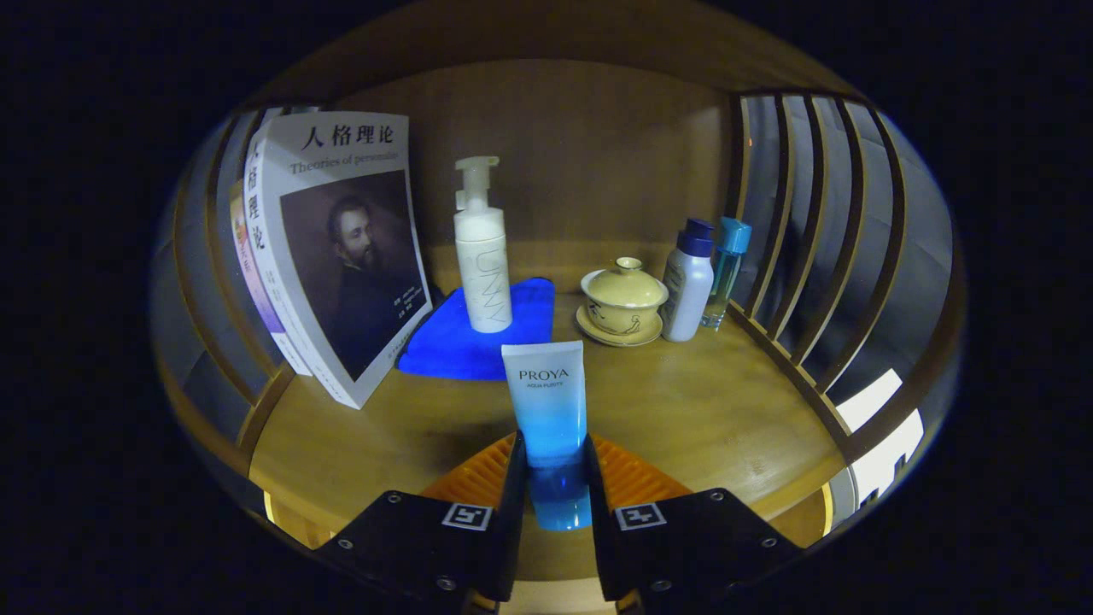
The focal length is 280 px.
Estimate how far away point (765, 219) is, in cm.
23.7
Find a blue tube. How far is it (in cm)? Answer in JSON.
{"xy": [546, 410], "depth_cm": 12.2}
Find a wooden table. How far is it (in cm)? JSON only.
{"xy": [709, 410], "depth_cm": 18.7}
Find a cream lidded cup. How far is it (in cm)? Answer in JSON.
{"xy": [623, 299], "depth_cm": 22.4}
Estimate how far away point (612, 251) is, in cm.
32.9
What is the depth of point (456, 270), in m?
0.323
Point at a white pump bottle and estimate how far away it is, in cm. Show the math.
Location: (482, 265)
Edge pixels: (455, 247), (506, 243)
Apparent size = sqrt((506 - 455)^2 + (247 - 243)^2) = 51 px
Real size: about 4.0 cm
Distance from the camera = focal length * real size / apparent size = 280 * 4.0 / 51 = 22.0 cm
